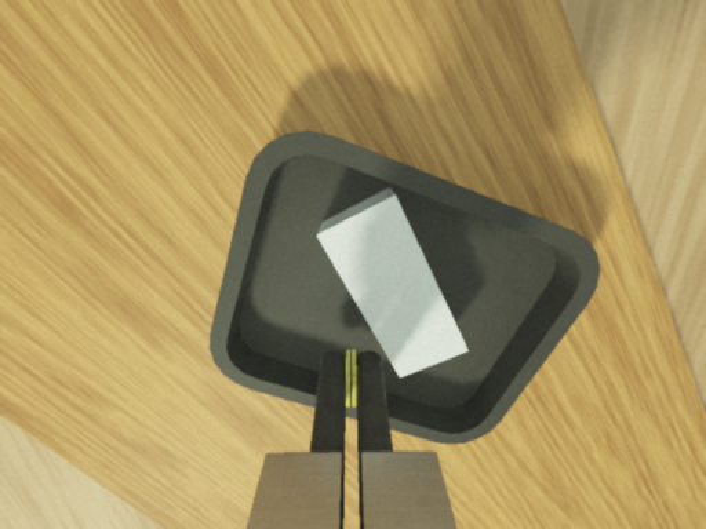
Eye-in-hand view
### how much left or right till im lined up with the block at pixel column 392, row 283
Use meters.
Right by 0.015 meters.

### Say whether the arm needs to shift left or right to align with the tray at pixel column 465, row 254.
Right.

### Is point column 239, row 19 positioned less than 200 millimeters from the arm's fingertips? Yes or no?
Yes.

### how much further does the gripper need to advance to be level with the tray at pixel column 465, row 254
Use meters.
0.014 meters.

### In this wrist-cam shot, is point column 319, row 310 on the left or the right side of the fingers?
Left.

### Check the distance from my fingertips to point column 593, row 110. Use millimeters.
136 millimeters.

